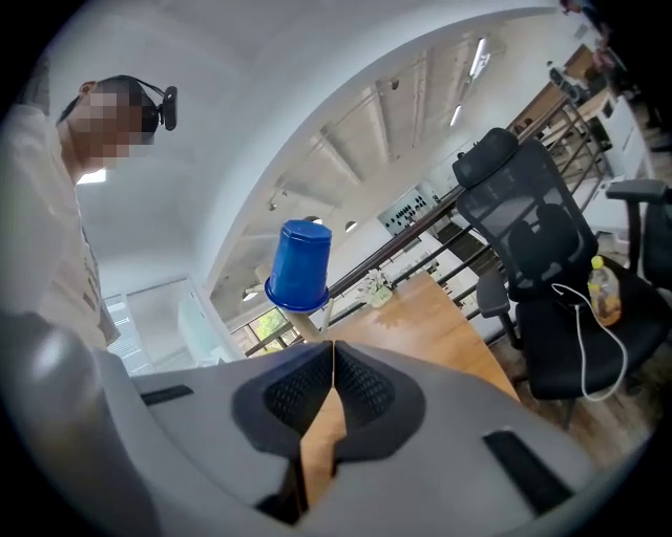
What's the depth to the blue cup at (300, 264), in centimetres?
14.1
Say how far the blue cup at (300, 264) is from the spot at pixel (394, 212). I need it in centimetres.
750.5
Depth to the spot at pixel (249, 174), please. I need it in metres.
1.297
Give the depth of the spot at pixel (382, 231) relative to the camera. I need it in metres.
6.541
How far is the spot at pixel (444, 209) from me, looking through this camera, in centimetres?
85.1
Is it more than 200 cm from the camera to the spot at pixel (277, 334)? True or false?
false
